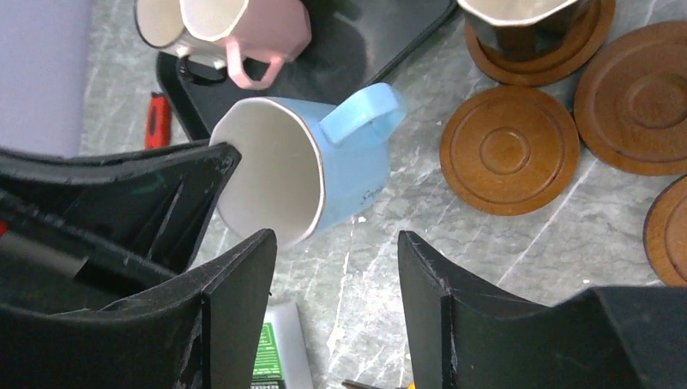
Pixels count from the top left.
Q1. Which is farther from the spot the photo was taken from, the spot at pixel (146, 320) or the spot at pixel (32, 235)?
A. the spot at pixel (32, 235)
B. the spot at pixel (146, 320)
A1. A.

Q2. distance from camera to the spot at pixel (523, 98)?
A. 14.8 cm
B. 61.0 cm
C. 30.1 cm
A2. C.

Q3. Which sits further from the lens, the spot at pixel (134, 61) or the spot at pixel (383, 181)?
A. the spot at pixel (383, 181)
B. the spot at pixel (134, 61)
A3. B.

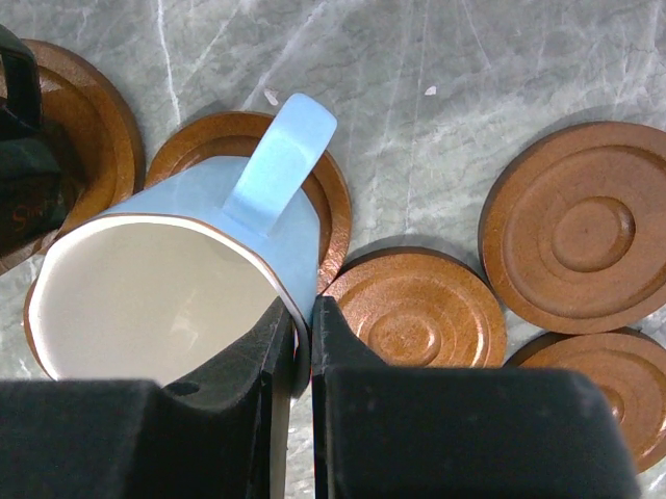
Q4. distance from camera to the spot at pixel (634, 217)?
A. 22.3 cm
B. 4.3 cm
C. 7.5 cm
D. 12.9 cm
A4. A.

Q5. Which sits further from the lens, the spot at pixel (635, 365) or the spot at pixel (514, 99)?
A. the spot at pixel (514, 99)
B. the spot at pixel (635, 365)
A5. B.

